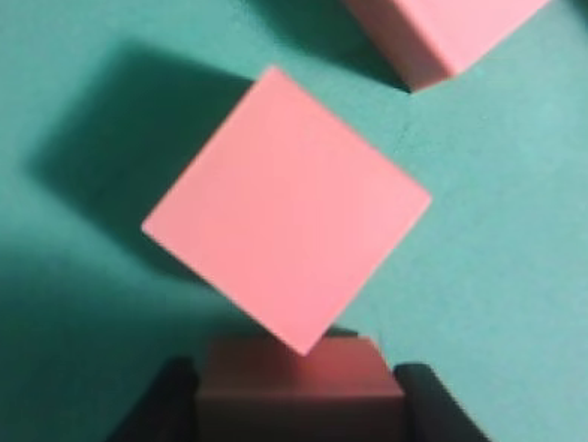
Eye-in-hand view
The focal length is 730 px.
I need to know which is nearer the camera, the surface at (177, 150) or the diamond-turned cube near (286, 210).
Answer: The diamond-turned cube near (286, 210).
What distance separates the surface at (90, 66) from the camera?
Answer: 130 mm.
Would you say the surface at (377, 292) lies more than 60 mm from where the camera is?
Answer: Yes.
how far away is the surface at (427, 297) from the camera in this shot
Answer: 137 mm.
depth of the surface at (204, 303)
Answer: 135 mm.
Tell me the distance from the camera to the surface at (569, 195).
Answer: 137 mm.
